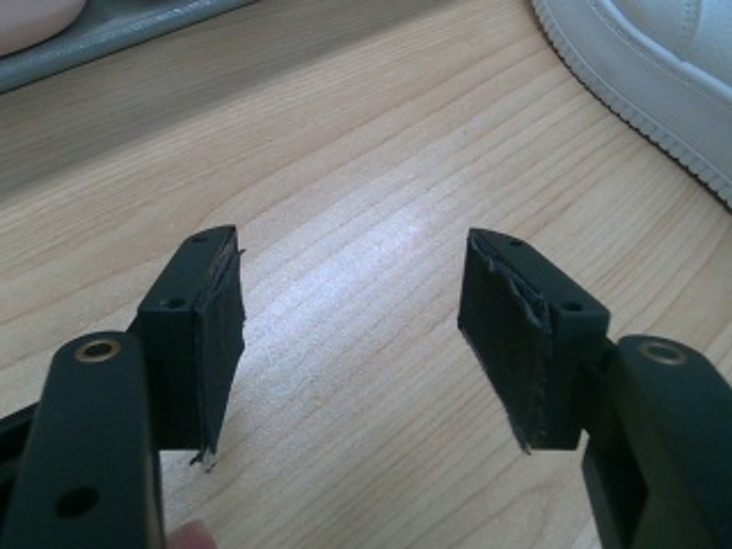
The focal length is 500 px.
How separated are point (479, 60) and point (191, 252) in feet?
0.620

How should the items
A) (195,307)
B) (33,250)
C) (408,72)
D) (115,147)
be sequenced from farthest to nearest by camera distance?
(408,72) > (115,147) > (33,250) > (195,307)

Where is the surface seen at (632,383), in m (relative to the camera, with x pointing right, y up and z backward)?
(0.036, -0.015, -0.071)

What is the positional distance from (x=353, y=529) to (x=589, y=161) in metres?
0.170

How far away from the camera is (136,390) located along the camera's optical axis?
5.9cm

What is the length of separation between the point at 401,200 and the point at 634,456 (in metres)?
0.127

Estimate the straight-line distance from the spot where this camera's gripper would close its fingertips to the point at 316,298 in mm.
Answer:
50

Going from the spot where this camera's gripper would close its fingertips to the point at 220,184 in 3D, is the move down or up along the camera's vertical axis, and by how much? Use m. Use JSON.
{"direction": "up", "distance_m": 0.027}

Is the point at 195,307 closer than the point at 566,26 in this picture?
Yes

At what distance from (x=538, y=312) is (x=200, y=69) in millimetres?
165

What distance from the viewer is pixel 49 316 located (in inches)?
5.24

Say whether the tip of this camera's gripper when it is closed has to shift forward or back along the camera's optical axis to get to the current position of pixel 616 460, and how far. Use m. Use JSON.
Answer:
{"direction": "back", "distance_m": 0.033}

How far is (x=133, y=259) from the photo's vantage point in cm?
14.7

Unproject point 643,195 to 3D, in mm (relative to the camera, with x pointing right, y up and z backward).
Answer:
(111, 32, -210)

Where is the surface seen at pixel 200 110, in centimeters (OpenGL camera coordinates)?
(-6.2, 6.1, -17.9)

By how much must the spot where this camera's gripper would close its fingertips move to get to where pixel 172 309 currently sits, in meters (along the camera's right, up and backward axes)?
(-0.022, -0.010, 0.039)

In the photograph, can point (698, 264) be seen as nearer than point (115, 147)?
No

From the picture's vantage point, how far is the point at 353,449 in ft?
0.449

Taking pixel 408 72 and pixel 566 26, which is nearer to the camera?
pixel 408 72

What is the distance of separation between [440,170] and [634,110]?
10.1 centimetres

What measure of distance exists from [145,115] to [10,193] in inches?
2.06

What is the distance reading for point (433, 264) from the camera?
17.2 cm

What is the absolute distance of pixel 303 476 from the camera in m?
0.130

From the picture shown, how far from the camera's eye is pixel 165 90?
0.180 m

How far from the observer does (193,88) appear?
0.602 ft

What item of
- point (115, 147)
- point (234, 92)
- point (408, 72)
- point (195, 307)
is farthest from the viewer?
point (408, 72)

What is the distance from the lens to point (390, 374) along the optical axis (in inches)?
5.89
